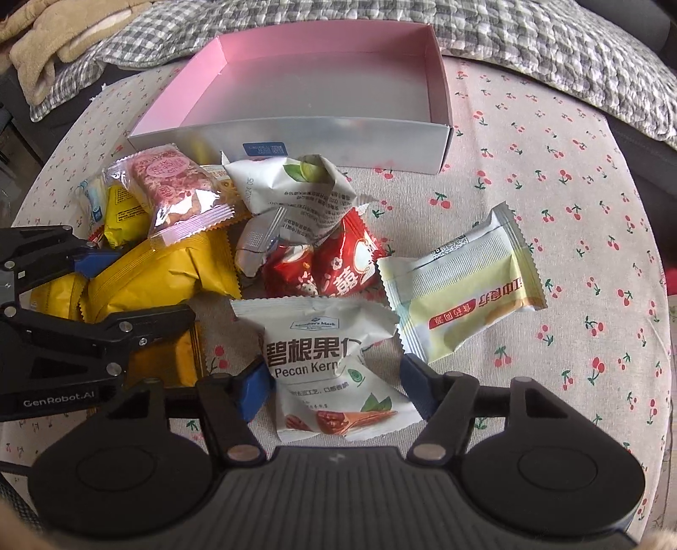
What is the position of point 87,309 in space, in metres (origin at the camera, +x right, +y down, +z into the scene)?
(-0.141, 0.013, 0.139)

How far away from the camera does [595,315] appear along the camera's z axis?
15.7 centimetres

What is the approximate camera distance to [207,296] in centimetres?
18.8

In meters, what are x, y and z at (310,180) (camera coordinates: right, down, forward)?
(-0.012, -0.052, 0.145)

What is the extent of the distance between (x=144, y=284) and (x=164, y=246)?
27mm

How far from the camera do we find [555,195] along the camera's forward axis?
19.4cm

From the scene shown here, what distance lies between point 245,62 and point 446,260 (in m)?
0.342

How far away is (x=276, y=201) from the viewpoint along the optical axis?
0.494ft

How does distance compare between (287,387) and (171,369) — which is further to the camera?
(171,369)

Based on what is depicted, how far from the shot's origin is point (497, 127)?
224 millimetres

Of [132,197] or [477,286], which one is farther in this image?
[132,197]

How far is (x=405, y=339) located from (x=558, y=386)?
102mm

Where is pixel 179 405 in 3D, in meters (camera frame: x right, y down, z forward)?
(-0.046, 0.035, 0.081)

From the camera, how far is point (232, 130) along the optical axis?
19.2 centimetres

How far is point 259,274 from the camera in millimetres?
188

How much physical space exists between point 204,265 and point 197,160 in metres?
0.126

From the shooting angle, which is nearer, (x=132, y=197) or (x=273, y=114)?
(x=132, y=197)

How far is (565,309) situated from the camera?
162 mm

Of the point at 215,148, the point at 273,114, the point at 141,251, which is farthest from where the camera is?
the point at 273,114

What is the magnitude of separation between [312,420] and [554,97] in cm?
39.8

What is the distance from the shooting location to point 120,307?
0.144 meters

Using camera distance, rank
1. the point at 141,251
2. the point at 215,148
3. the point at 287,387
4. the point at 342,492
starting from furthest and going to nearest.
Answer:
the point at 215,148
the point at 141,251
the point at 287,387
the point at 342,492

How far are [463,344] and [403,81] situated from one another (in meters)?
0.250
